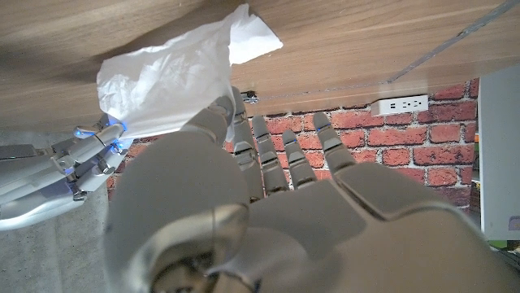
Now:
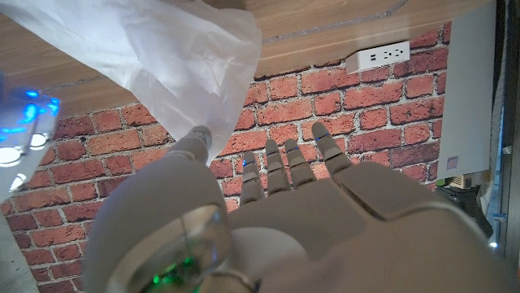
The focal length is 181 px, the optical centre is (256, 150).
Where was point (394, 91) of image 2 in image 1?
[418, 135]
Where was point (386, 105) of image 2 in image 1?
[409, 146]
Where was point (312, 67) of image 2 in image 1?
[341, 108]
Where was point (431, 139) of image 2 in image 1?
[458, 184]
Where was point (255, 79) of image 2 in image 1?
[292, 113]
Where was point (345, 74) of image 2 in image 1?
[370, 116]
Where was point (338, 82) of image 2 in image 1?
[363, 122]
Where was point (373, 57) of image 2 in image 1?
[393, 105]
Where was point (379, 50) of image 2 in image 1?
[398, 101]
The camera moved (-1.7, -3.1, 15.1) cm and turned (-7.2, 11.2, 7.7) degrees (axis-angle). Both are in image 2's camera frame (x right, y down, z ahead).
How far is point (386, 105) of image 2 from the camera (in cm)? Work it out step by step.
Same point in image 1: (409, 146)
Lens distortion: small
Corrected for the turn = (409, 146) rotated by (7.2, -11.2, -7.7) degrees = (355, 109)
Shift in x = 355 - 386 = -31 px
Pixels from centre = 355 - 256 = 99 px
Depth = (focal length · move right - pixels from centre · move ahead) / shift = (181 · (-1.7) - 99 · 15.1) / (-31) = (-307.7 - 1494.9) / (-31) = -1802.6 / (-31) = 58.1 cm
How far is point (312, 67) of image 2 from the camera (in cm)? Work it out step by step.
Same point in image 1: (341, 108)
Lens distortion: small, but non-square pixels can throw off triangulation
Estimated depth ≈ 56.6 cm
